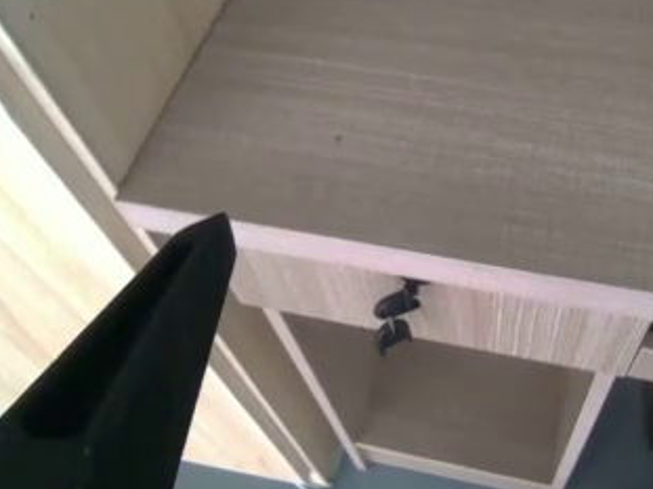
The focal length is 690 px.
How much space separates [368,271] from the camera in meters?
0.429

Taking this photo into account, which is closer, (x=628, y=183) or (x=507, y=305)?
(x=628, y=183)

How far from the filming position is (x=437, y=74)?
0.441 metres

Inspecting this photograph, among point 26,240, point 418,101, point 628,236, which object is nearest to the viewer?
point 628,236

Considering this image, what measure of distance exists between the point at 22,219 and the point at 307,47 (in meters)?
0.213

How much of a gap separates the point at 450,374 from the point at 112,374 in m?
0.900

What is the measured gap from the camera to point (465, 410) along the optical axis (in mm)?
924

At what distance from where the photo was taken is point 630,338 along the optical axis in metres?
0.415

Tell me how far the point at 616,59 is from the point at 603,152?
0.265 feet

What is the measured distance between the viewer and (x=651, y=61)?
16.51 inches

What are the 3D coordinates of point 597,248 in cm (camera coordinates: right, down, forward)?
(14.9, 0.2, 35.4)

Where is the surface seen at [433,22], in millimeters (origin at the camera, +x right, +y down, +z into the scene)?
(76, -155, 469)

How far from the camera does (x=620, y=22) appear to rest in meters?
0.443

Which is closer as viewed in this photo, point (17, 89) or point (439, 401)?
point (17, 89)

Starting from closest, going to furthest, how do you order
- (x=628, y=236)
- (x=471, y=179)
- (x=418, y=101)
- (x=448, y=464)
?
(x=628, y=236) < (x=471, y=179) < (x=418, y=101) < (x=448, y=464)

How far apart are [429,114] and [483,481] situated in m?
0.675

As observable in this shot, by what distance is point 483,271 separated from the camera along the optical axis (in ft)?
1.197

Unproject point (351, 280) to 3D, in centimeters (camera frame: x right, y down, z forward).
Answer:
(1.8, 2.4, 45.0)

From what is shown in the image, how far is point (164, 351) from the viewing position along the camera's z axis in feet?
0.330

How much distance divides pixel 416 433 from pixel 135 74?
65.8cm

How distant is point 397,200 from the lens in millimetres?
392

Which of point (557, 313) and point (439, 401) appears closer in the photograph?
point (557, 313)

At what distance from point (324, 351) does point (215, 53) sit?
35.4 centimetres
